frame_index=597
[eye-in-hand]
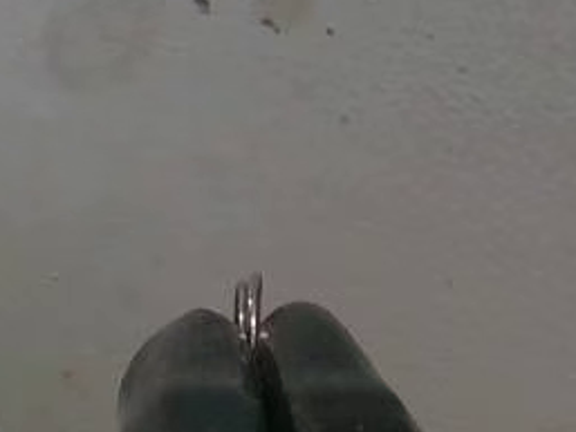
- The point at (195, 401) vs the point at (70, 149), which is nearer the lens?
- the point at (195, 401)
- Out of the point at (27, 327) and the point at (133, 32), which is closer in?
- the point at (133, 32)
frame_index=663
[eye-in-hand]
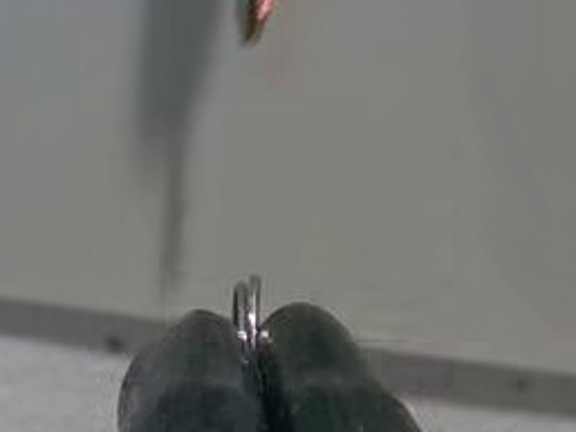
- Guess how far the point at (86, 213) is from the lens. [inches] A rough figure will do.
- 7 inches
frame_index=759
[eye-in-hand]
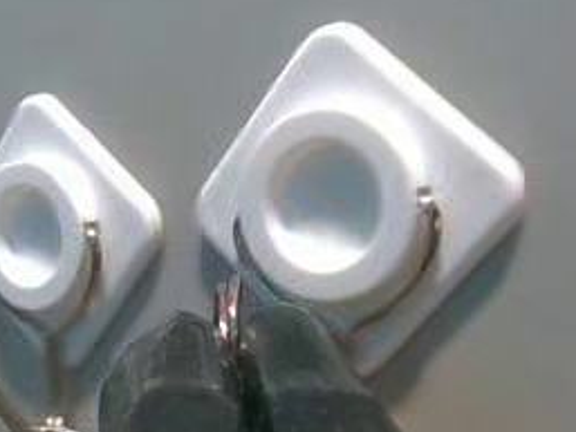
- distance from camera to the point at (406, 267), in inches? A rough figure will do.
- 5 inches
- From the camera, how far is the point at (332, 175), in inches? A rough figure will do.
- 6 inches
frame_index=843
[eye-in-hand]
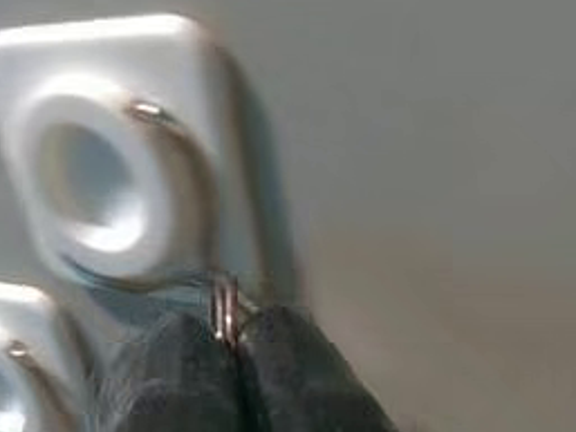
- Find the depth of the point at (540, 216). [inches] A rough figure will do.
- 4 inches
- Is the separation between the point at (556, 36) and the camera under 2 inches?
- no
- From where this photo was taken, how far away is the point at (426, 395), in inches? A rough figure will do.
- 5 inches
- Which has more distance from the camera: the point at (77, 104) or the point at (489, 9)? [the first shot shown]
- the point at (77, 104)
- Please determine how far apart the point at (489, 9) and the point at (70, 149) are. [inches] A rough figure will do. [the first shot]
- 8 inches
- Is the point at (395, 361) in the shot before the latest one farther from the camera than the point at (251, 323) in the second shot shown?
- yes
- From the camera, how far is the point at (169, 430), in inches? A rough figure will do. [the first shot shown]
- 3 inches
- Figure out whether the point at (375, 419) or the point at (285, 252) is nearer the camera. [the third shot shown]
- the point at (375, 419)
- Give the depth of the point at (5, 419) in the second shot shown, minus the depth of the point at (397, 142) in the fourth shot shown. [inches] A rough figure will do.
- 4 inches
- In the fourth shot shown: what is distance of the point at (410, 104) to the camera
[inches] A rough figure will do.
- 4 inches
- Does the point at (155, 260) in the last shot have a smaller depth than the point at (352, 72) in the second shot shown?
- yes
